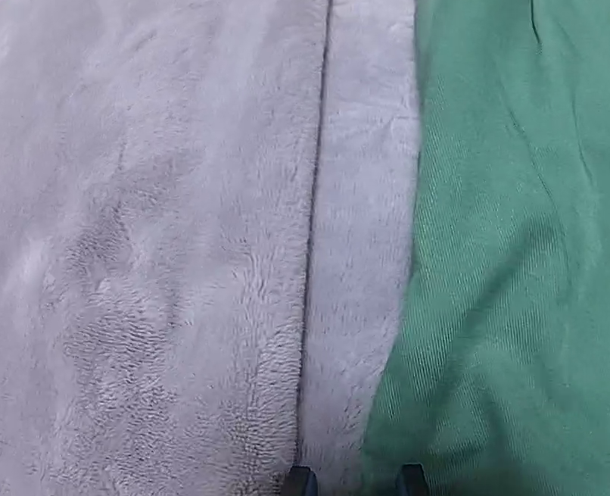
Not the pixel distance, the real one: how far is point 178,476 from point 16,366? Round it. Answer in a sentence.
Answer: From point 178,476 to point 16,366 it is 7 cm.
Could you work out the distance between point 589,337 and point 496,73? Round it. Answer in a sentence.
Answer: The segment joining point 589,337 and point 496,73 has a length of 10 cm.
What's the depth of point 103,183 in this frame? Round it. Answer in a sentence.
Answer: From the viewpoint of this photo, point 103,183 is 16 cm away.
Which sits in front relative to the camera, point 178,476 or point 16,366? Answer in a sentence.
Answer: Out of point 178,476 and point 16,366, closest to the camera is point 178,476.
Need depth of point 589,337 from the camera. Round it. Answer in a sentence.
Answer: The camera's distance to point 589,337 comes out to 11 cm.
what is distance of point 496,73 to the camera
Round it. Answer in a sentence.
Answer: Point 496,73 appears at a camera distance of 15 cm.
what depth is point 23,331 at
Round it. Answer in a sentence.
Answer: Measured from the camera, point 23,331 is 14 cm away.
